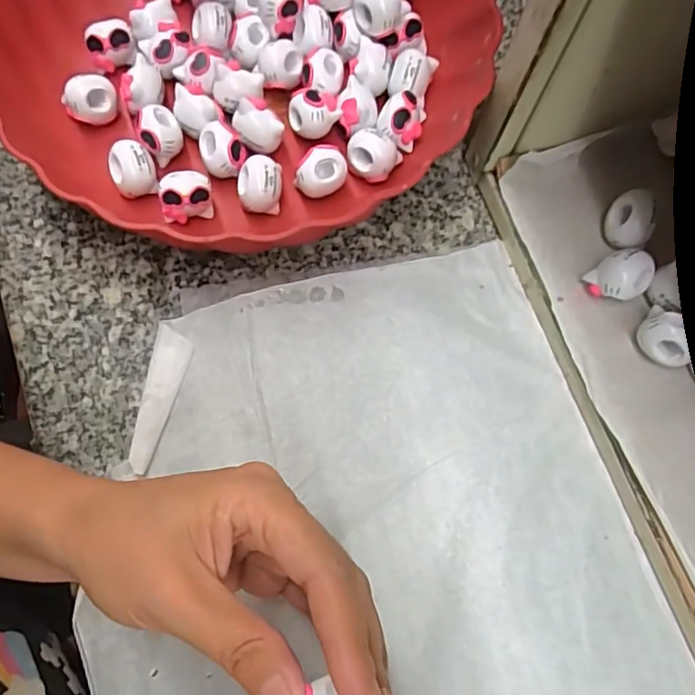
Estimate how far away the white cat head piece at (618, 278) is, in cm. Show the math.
Edge pixels: (582, 276), (654, 276)
True size: about 3.2 cm
Size in the image = 654 - 582 = 72 px
Focal length: about 550 px
Depth = focal length * true size / size in the image = 550 * 3.2 / 72 = 24.4 cm
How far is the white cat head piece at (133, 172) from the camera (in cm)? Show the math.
Edge pixels: (132, 139), (132, 199)
True size: about 3.0 cm
Size in the image = 199 - 139 = 60 px
Depth = focal length * true size / size in the image = 550 * 3.0 / 60 = 27.5 cm
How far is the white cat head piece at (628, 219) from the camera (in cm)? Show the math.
Edge pixels: (630, 190), (630, 248)
True size: about 2.7 cm
Size in the image = 248 - 190 = 58 px
Depth = focal length * true size / size in the image = 550 * 2.7 / 58 = 25.6 cm
